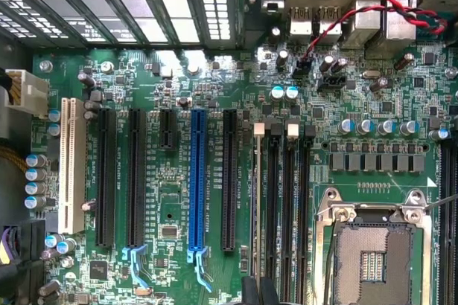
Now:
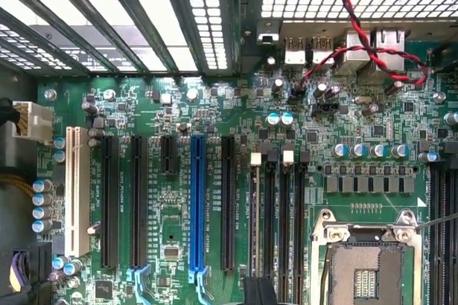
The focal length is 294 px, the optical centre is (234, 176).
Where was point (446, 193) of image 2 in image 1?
[457, 173]
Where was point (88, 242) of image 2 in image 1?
[83, 220]
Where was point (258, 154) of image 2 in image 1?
[262, 124]
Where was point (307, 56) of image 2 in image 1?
[314, 28]
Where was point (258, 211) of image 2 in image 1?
[260, 188]
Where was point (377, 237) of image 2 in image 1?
[384, 218]
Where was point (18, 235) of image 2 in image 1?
[10, 211]
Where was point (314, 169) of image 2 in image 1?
[320, 147]
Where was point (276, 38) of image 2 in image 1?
[282, 5]
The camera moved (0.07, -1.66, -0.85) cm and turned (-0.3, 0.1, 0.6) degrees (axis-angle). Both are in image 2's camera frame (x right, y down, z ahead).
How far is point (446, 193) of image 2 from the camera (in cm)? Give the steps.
Same point in image 1: (457, 173)
Lens distortion: small
With the camera's turn undone = (457, 173) rotated by (0.3, -0.1, -0.6) degrees = (456, 169)
Parallax in y = 169 - 193 = -24 px
Pixels from centre = 169 - 176 = -7 px
Depth = (focal length × move down - pixels from centre × move ahead) / parallax = (294 × (-1.66) - (-7) × (-0.85)) / (-24) = (-488.04 - 5.95) / (-24) = -493.99 / (-24) = 20.6 cm
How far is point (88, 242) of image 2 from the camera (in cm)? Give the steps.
Same point in image 1: (83, 220)
Lens distortion: small
With the camera's turn undone = (83, 220) rotated by (0.3, -0.1, -0.6) degrees = (83, 220)
Parallax in y = 220 - 242 = -22 px
Pixels from centre = 220 - 176 = 44 px
Depth = (focal length × move down - pixels from centre × move ahead) / parallax = (294 × (-1.66) - 44 × (-0.85)) / (-22) = (-488.04 - (-37.4)) / (-22) = -450.64 / (-22) = 20.5 cm
